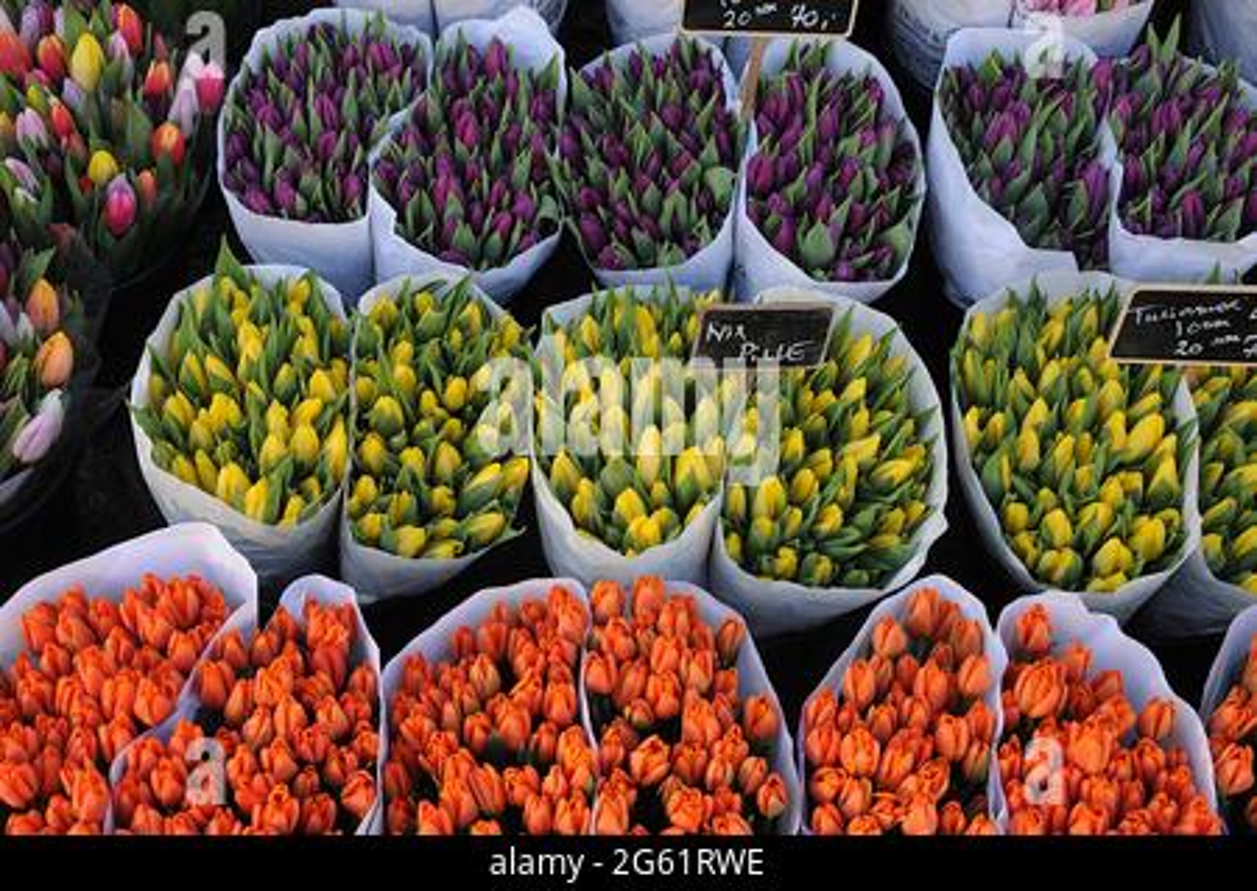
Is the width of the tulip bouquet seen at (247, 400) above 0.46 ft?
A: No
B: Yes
B
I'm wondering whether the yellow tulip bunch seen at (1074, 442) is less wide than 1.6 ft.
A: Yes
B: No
A
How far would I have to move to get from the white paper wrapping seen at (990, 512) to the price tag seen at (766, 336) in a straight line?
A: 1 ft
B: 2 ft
A
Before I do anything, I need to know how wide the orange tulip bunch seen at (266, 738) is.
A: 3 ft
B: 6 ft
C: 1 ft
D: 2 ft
C
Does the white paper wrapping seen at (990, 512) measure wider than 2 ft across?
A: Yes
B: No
B
